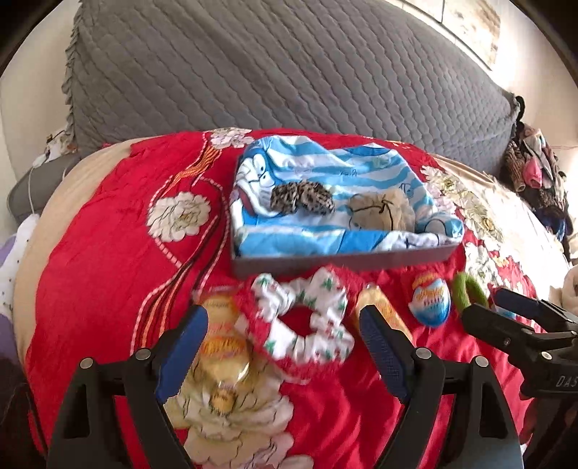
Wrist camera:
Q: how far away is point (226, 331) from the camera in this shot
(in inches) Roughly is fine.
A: 7 in
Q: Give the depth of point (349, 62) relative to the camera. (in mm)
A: 466 mm
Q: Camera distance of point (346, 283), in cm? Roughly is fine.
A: 19 cm
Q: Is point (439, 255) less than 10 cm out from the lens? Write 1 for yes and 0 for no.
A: 0
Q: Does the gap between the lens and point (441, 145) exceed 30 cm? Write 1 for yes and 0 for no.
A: 1
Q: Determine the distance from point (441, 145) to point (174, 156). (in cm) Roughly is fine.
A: 96 cm
